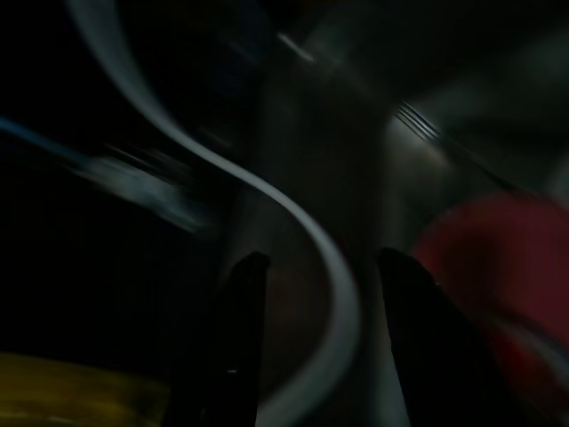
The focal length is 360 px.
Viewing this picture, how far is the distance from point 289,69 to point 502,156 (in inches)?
11.34

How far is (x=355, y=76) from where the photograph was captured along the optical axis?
0.456 m

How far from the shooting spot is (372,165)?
1.569 ft

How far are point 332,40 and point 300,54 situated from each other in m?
0.049

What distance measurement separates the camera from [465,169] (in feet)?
1.544

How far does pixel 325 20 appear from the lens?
0.436m

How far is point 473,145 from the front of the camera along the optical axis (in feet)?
1.544

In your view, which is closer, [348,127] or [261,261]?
[261,261]

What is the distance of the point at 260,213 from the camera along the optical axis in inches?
14.90

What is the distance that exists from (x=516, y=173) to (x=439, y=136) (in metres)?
0.108

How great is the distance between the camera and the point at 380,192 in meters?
0.473

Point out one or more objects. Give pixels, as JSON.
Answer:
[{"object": "white hose", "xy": [334, 263]}]

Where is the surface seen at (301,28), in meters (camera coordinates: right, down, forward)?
(0.017, -0.238, 0.460)

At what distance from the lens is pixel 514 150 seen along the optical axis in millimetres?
436

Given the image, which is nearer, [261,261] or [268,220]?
[261,261]

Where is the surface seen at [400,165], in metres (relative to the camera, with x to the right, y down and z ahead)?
(0.152, -0.067, 0.493)

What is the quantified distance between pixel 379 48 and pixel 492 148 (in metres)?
0.189
